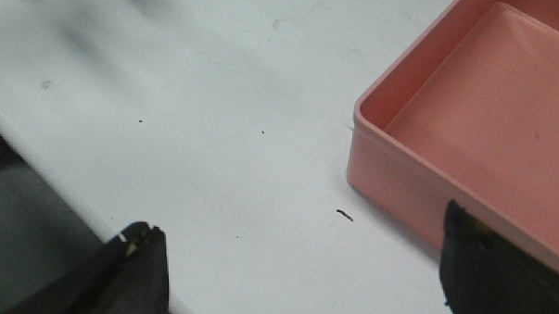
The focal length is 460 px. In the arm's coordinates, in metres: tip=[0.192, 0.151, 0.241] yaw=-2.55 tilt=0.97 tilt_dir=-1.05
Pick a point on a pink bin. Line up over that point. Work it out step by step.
Pink bin: pixel (476, 119)
Spot straight below the gripper: below the picture
Gap right in the picture ≈ 0.186 m
Gap up in the picture ≈ 0.205 m
Picture right, in the arm's axes = (cos(yaw), sin(yaw)) = (cos(-2.55), sin(-2.55)) = (-0.830, -0.558)
Picture up, in the arm's axes = (-sin(yaw), cos(yaw)) = (0.558, -0.830)
Move = gap right * picture right + gap up * picture up = 0.186 * (-0.830, -0.558) + 0.205 * (0.558, -0.830) = (-0.040, -0.274) m
Goal = tip + move = (0.192, 0.151) + (-0.040, -0.274) = (0.152, -0.123) m
Distance to move = sqrt((-0.040)^2 + (-0.274)^2) = 0.277 m
Lined up already (within 0.02 m)? 0.277 >= 0.02, so no
